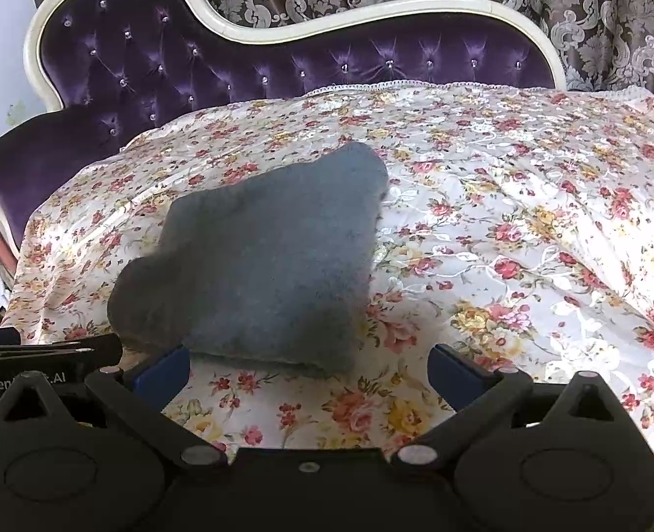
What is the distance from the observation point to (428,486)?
0.163 ft

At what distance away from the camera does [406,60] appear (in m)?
0.645

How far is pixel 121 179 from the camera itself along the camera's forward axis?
53.5cm

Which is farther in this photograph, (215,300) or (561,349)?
(215,300)

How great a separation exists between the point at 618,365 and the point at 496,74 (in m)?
0.656

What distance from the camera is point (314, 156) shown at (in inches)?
18.80

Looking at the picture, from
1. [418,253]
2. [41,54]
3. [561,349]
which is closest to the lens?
[561,349]

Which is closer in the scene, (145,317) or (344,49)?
(145,317)

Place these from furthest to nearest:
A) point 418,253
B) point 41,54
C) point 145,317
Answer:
1. point 41,54
2. point 418,253
3. point 145,317

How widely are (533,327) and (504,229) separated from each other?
0.362 ft

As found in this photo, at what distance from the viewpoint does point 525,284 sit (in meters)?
0.242

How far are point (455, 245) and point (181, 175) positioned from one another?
0.392 m

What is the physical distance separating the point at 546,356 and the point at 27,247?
2.286 feet

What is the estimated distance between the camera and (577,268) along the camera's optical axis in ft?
0.792

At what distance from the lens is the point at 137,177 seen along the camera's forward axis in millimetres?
525

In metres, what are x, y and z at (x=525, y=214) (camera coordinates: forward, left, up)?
(0.317, -0.192, 0.050)

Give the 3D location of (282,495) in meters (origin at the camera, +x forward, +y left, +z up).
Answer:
(0.048, 0.006, -0.035)

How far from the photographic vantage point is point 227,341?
0.722 ft

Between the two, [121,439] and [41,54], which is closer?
[121,439]

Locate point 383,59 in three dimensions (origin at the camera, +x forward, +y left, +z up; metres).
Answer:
(0.654, -0.118, 0.414)

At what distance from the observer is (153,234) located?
37.7 cm

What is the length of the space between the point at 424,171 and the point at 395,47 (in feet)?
1.367

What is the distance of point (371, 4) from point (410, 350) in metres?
0.715
